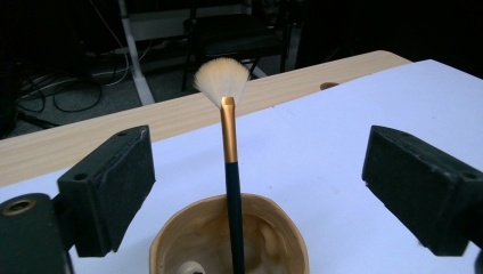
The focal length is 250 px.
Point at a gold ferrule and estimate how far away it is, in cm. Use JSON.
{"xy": [227, 110], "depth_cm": 11.9}
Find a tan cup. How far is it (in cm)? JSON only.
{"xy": [191, 239], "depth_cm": 15.0}
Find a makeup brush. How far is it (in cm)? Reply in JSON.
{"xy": [222, 75], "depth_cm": 11.6}
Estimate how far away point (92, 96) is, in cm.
137.1
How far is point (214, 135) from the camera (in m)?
0.28
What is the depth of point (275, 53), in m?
1.10
